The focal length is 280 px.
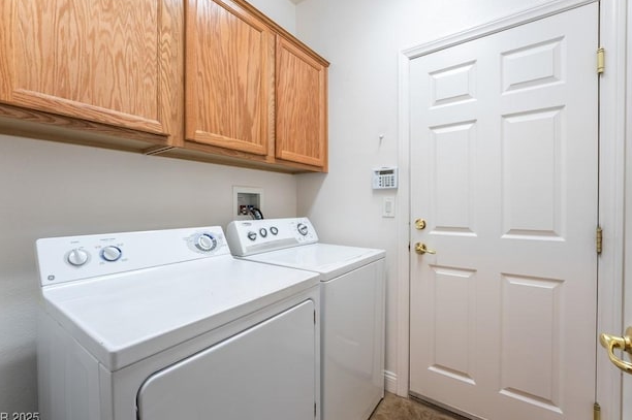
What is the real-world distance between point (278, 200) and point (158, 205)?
88 cm

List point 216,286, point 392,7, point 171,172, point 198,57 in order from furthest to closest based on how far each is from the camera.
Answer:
point 392,7 > point 171,172 > point 198,57 > point 216,286

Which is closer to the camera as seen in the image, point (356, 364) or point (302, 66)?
point (356, 364)

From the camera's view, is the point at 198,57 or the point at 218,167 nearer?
the point at 198,57

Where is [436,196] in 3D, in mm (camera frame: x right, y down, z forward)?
(717, -80, 1662)

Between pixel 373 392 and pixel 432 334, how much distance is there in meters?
0.48

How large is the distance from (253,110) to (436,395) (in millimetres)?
1969

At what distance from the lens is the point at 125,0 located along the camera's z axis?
1.00 metres

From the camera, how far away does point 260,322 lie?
0.85 m

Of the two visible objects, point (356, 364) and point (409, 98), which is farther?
point (409, 98)

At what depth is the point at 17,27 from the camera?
2.57ft

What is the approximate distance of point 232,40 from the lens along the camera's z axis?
138cm

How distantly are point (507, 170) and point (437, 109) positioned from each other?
514mm

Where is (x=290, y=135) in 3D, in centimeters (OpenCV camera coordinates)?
(-16, -47, 175)

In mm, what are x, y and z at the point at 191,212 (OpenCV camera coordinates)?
(-712, 12, 1567)

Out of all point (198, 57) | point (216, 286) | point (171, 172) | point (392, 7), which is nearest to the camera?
point (216, 286)

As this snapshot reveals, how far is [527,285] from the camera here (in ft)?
4.66

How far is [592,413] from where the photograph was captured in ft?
4.21

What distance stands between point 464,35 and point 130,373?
2036 millimetres

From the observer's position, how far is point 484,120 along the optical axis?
151 centimetres

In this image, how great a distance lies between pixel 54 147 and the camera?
1085mm

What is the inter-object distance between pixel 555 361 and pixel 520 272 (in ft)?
1.43

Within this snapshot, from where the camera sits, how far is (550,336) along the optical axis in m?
1.36
